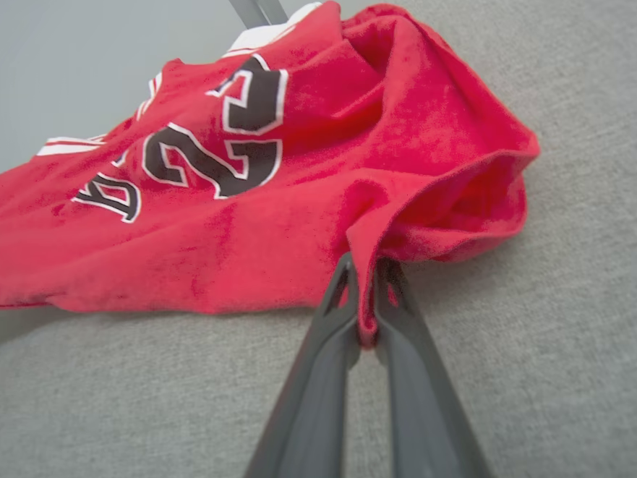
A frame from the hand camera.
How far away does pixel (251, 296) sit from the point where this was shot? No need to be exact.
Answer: 15 cm
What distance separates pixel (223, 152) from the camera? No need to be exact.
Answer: 19 cm
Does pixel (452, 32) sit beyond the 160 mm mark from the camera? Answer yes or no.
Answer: yes
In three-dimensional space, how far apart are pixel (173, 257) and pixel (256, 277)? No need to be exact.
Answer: 4 cm
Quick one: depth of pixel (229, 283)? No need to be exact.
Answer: 15 cm
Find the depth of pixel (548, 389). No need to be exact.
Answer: 9 cm
